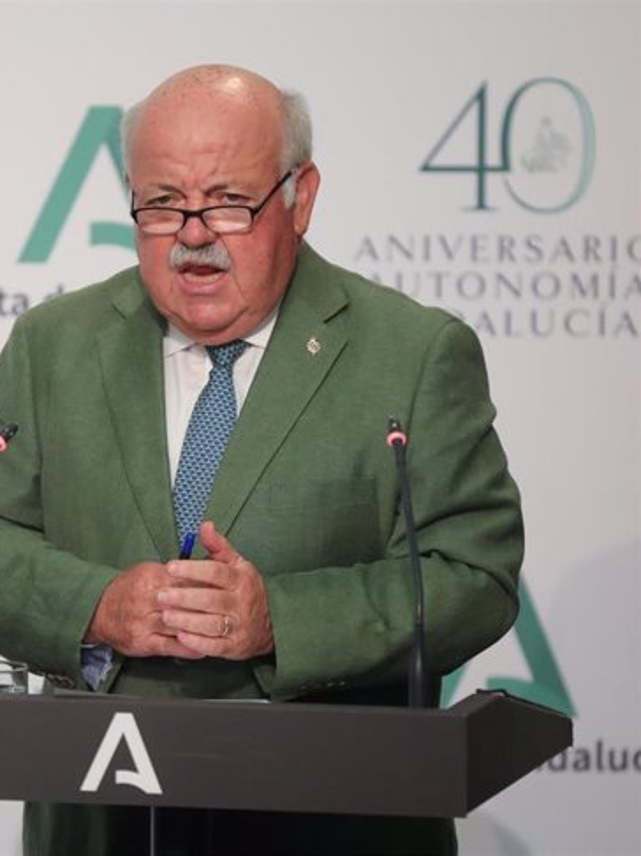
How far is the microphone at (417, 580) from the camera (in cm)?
426.6
